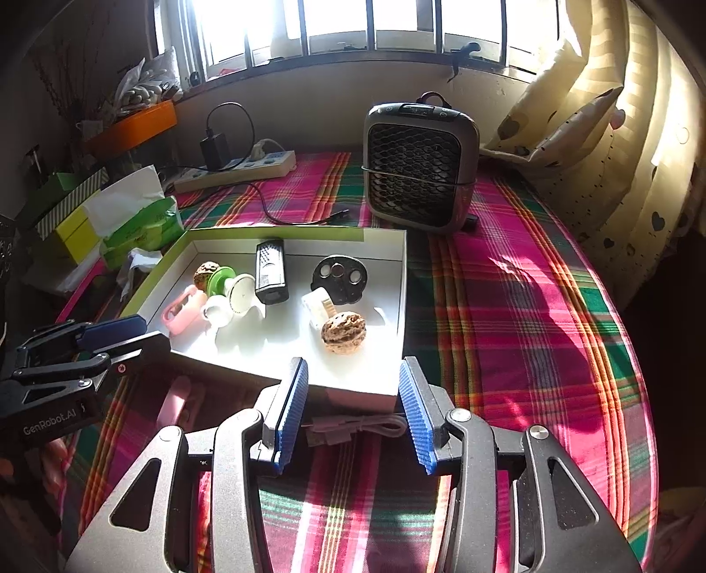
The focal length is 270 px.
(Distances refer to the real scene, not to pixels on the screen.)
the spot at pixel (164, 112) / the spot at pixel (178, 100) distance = 67 mm
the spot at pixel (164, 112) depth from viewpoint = 425 mm
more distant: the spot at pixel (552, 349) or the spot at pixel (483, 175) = the spot at pixel (483, 175)
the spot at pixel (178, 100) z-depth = 454 mm
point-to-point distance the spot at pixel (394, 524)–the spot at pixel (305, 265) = 223 mm
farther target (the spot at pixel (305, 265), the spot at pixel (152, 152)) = the spot at pixel (152, 152)
